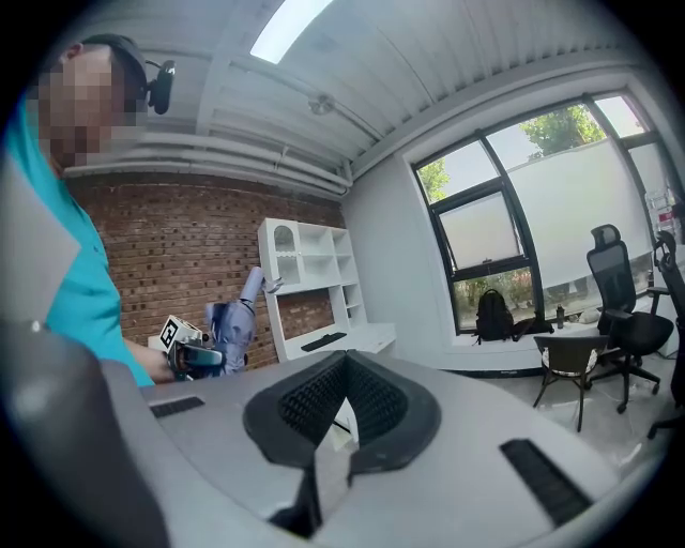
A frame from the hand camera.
[request] When you look at this photo, can you tell me which of the two, the surface at (297,215) or the folded dark blue cloth umbrella at (227,324), is positioned farther away from the camera that took it?
[reply] the surface at (297,215)
[request] What distance separates the folded dark blue cloth umbrella at (227,324) from the surface at (256,264)?
[reply] 1.29 metres
[request] Tell me: the surface at (414,295) or the surface at (381,331), which is nearer the camera?
[reply] the surface at (381,331)
[request] Is the surface at (468,202) nearer the camera than the surface at (322,166), or is it the reverse?
[reply] the surface at (468,202)
[request] Give me the depth of the surface at (256,264).
[reply] 1.40 metres
[request] Estimate the true distance between the surface at (322,166) and the surface at (297,215).
[reply] 0.85 metres
